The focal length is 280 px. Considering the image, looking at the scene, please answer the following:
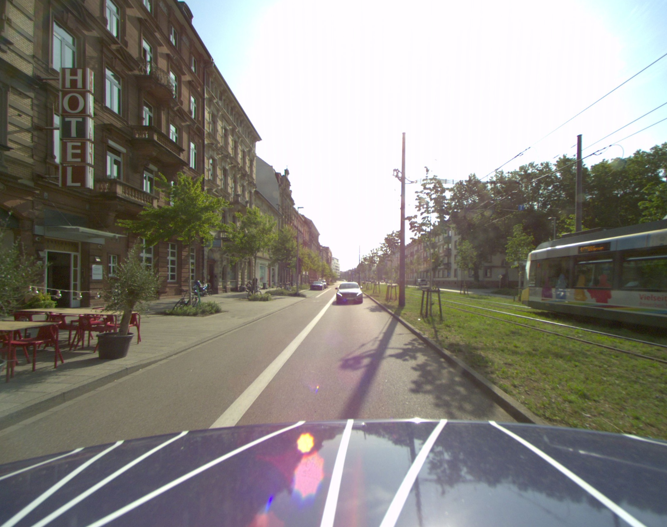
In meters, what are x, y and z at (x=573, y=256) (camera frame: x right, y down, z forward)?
(9.20, -0.27, 10.00)

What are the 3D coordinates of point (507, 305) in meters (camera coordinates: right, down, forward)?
(11.88, 2.86, 17.87)

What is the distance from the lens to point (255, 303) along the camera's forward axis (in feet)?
60.6

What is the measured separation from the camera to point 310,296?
28673 mm

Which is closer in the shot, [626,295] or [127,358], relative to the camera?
[127,358]

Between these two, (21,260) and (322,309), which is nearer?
(21,260)

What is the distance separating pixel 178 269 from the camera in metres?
19.8

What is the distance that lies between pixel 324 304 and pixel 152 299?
1428cm

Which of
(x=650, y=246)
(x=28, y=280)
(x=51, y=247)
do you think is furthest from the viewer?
(x=51, y=247)

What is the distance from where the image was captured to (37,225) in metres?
11.1

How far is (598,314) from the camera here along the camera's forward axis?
28.6ft

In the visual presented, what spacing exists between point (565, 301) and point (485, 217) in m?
47.4

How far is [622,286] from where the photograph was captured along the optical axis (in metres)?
7.97

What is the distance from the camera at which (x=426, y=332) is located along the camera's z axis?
8129 millimetres

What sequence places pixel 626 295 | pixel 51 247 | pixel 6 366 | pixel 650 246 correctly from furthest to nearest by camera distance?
pixel 51 247, pixel 626 295, pixel 650 246, pixel 6 366

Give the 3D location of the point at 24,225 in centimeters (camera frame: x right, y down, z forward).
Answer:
(-1099, -131, 1076)

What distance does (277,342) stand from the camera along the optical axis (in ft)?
24.8

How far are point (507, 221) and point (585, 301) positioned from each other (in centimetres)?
5371

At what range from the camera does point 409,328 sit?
28.5 ft

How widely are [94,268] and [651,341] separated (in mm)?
20857

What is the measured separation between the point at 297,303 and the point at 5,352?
51.5 ft

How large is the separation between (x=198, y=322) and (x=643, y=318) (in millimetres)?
14403

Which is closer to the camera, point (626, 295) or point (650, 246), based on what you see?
point (650, 246)
